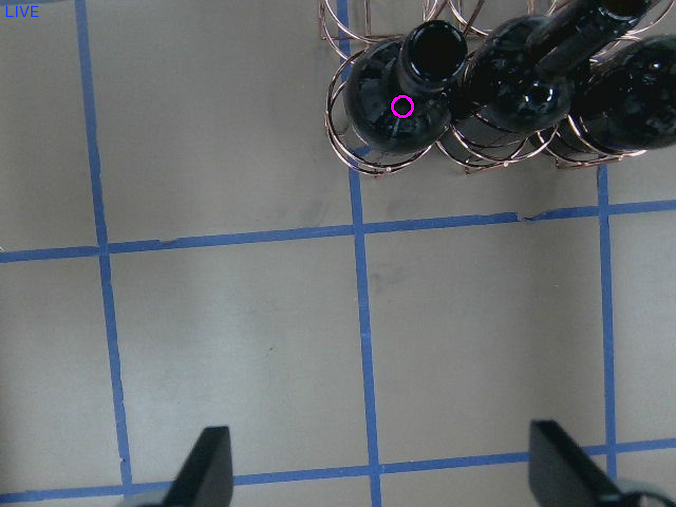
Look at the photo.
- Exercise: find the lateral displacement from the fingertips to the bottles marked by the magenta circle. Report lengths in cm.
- 2.2 cm to the right
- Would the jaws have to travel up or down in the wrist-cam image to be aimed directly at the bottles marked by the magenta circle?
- up
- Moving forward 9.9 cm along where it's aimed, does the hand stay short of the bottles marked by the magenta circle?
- yes
